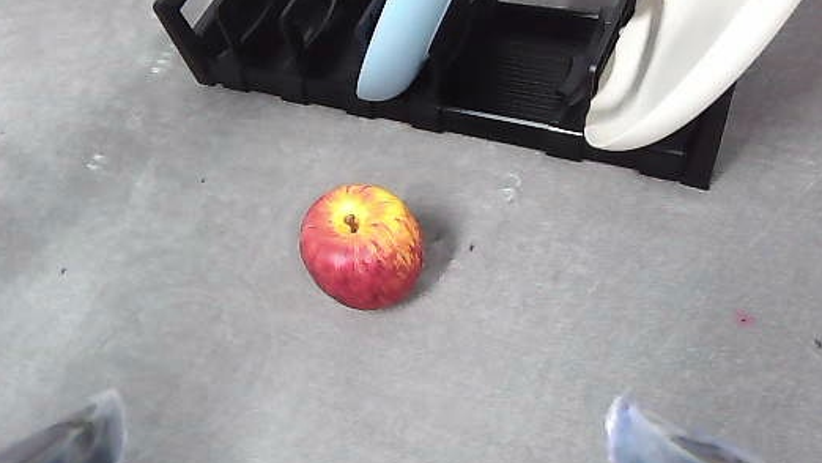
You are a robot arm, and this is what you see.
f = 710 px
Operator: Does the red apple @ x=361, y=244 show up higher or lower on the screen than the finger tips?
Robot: higher
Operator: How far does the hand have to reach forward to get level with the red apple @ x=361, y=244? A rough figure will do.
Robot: 0.27 meters
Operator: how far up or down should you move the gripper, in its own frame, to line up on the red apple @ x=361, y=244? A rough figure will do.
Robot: 0.05 meters down
